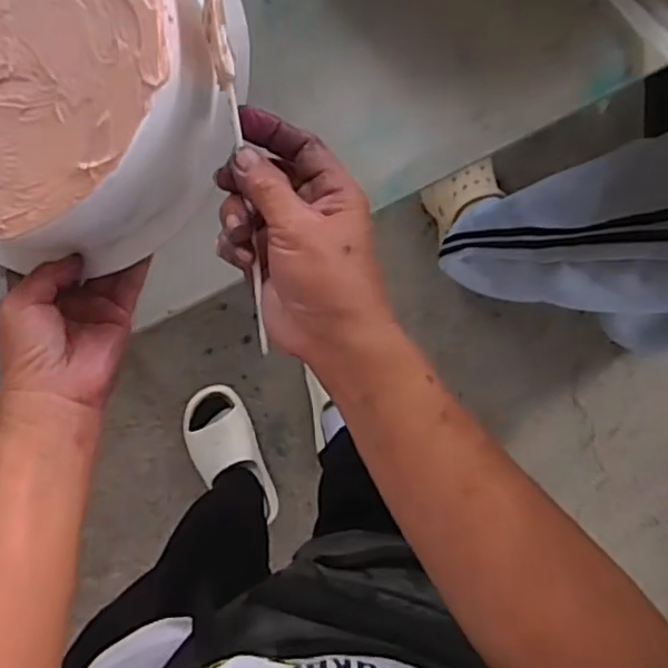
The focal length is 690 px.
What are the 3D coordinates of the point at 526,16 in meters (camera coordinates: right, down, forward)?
(0.143, -0.242, 0.520)

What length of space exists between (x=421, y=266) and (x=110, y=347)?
2.816ft

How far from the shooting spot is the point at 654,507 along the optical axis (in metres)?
1.29

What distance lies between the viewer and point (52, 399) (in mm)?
371

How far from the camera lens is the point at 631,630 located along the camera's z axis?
1.089 ft

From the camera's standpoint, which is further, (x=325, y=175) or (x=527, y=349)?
(x=527, y=349)

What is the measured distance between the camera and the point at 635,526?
4.207 ft

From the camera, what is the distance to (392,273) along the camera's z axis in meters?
1.19

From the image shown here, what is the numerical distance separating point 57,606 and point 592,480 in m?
1.14

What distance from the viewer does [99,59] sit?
0.32m

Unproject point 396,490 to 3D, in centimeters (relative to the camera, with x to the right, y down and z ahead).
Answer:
(2.9, 7.4, 34.8)

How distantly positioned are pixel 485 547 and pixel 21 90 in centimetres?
31.6

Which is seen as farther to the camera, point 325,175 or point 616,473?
point 616,473

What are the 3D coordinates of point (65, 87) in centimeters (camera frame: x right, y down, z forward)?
(-13.5, -12.4, 32.7)

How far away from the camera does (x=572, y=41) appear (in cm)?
50.9

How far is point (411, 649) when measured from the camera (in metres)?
0.43

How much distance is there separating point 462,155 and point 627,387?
96.1 cm

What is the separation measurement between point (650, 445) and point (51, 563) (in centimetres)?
119.8

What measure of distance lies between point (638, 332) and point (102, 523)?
96.1 centimetres

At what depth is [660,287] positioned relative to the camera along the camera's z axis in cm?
68.6
